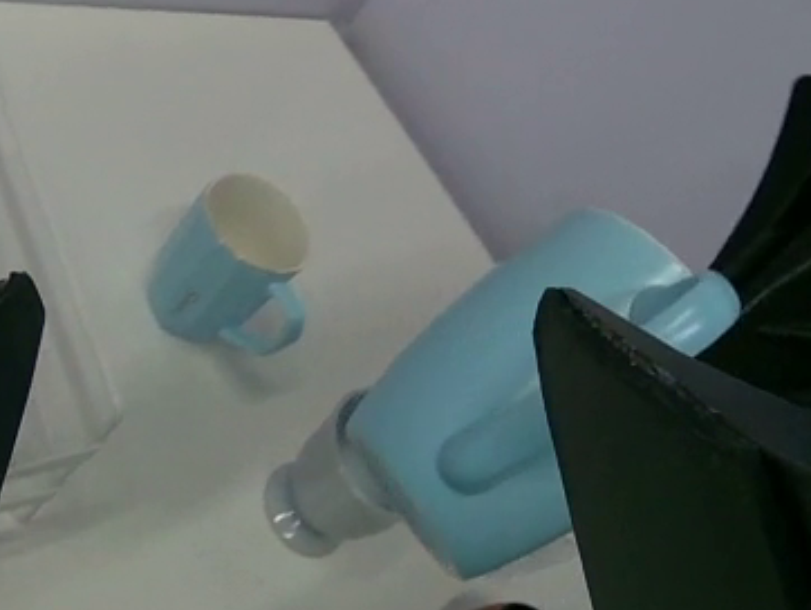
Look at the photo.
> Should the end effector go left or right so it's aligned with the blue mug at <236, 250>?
left
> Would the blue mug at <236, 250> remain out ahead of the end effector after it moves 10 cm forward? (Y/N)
Y
